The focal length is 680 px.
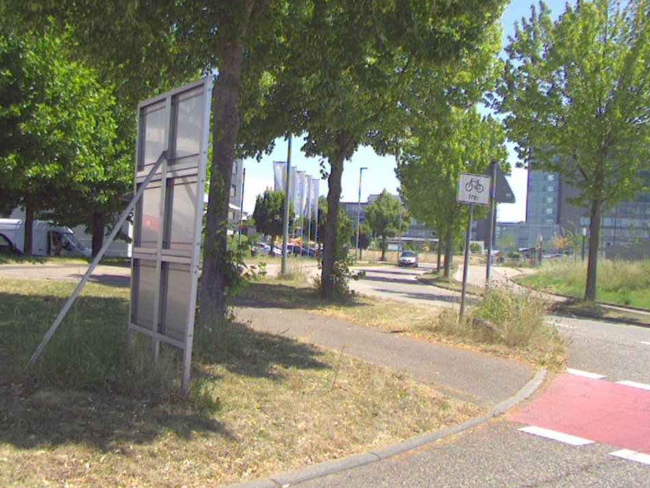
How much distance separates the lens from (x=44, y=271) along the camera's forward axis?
1509 cm

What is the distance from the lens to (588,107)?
1979 centimetres

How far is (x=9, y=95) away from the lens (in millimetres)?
16770

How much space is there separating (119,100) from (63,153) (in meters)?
8.85

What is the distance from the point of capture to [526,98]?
2075 centimetres

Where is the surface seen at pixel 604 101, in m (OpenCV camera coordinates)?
(7.61, -3.82, 20.68)

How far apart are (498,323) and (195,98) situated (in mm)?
6329

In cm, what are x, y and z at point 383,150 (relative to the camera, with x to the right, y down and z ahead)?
(138, -225, 1754)

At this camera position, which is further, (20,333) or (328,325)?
(328,325)

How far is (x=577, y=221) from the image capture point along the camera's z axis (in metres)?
70.7

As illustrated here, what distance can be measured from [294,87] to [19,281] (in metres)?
6.56

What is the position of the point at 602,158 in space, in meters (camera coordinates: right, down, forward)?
(7.77, -2.37, 21.38)

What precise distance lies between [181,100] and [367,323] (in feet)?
20.4

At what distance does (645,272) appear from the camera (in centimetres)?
3706

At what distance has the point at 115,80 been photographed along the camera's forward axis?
982 cm

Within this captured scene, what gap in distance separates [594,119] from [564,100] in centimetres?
316

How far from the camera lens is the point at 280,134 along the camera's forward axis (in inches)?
576

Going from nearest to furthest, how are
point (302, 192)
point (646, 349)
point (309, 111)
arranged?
1. point (646, 349)
2. point (309, 111)
3. point (302, 192)

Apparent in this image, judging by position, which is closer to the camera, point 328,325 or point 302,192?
point 328,325

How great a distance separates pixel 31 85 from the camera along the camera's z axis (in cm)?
1715

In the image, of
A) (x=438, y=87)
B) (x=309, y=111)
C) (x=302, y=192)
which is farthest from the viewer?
(x=302, y=192)

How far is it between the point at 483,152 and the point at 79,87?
21458mm

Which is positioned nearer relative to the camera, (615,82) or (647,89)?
(615,82)
